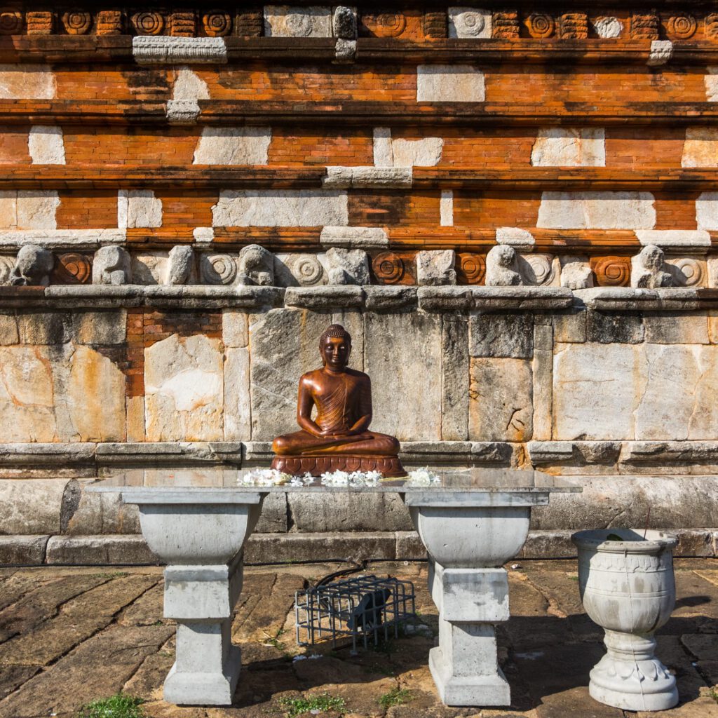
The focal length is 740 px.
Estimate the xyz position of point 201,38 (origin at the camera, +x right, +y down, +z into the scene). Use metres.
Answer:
(-1.62, -3.29, 7.63)

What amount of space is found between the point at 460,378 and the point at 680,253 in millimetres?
2681

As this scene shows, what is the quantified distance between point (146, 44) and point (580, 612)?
6626mm

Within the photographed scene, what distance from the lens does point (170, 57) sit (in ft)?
25.0

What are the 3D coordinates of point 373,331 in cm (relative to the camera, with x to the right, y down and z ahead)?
(13, -26, 698)

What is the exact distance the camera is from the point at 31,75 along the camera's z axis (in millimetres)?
7684

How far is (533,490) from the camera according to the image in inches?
145

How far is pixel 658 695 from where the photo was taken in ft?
11.7

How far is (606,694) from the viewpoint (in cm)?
363

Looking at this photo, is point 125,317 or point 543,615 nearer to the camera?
point 543,615

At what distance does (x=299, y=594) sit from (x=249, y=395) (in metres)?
2.15

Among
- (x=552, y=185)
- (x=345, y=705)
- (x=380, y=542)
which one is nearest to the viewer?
(x=345, y=705)

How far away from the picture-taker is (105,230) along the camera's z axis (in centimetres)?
737

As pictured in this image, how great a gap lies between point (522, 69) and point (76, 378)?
18.0ft

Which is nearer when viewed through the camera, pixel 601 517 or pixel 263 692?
pixel 263 692

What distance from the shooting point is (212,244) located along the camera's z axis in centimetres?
731

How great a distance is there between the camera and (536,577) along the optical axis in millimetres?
5992

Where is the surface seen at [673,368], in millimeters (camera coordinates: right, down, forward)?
(2979, 90, 7043)

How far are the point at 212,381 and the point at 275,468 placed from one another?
98.1 inches

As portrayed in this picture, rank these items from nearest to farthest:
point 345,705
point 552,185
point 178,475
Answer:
point 345,705
point 178,475
point 552,185

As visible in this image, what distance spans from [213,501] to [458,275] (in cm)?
442

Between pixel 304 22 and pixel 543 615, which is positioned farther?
pixel 304 22

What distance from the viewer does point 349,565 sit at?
20.6ft
